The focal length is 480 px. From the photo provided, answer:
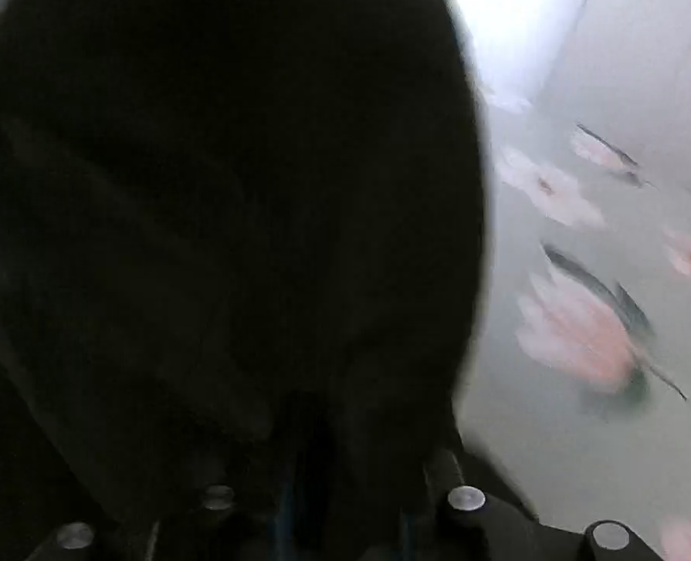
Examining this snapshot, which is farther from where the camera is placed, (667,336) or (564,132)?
(564,132)

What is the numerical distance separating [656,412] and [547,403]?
13.8 cm

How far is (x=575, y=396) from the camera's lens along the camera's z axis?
0.368 m

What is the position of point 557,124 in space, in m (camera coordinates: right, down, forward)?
(0.419, -0.312, 0.848)

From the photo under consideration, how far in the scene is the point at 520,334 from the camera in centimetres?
40.5

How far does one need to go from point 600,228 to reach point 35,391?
2.143 feet

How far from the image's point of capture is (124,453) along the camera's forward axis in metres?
0.141

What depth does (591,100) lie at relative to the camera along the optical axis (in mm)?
1470

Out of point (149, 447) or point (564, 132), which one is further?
point (564, 132)

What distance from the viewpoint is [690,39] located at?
111.6 centimetres

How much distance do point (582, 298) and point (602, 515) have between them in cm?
24.5

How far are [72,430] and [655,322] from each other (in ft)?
1.863

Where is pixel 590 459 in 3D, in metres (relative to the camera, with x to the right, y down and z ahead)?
(0.194, 0.141, 0.324)

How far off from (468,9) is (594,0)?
1.596 ft

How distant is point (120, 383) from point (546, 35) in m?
1.764

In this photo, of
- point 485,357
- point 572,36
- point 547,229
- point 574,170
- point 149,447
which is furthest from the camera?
point 572,36

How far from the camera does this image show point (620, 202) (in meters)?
0.673

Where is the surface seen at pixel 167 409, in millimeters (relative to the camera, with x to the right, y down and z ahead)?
(-57, 41, 141)

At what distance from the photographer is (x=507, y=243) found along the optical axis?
501 mm

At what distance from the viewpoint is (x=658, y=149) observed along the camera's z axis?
55.04 inches

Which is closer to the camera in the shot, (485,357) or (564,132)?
(485,357)

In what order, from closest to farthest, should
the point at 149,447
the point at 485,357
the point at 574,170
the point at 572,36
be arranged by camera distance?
the point at 149,447 → the point at 485,357 → the point at 574,170 → the point at 572,36

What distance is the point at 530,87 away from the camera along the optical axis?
1.588m
